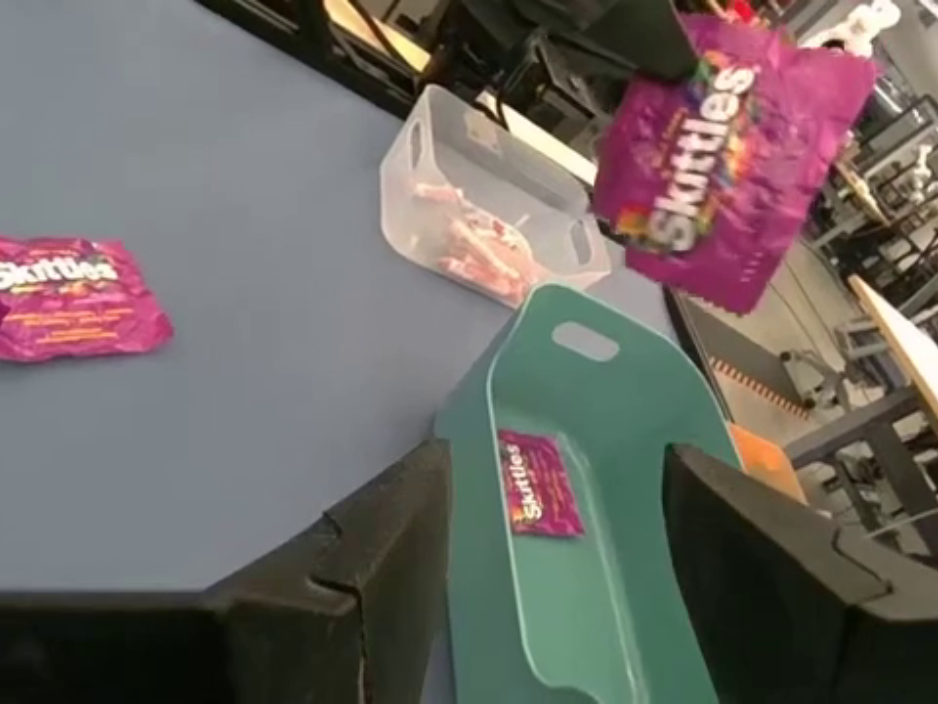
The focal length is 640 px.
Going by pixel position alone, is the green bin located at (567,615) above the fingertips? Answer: No.
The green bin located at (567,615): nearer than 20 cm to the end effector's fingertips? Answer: No.
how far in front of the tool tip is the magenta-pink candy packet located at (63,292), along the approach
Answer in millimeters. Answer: ~191 mm.
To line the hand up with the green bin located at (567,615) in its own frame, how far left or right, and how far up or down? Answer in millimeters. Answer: 29 mm right, 243 mm down.
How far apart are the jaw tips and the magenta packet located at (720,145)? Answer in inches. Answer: ~5 in.
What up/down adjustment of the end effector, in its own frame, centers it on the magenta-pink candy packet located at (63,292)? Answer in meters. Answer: 0.02 m down.
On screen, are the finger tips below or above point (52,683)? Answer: Above.
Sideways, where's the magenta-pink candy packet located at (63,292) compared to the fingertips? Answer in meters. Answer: 0.22 m left.
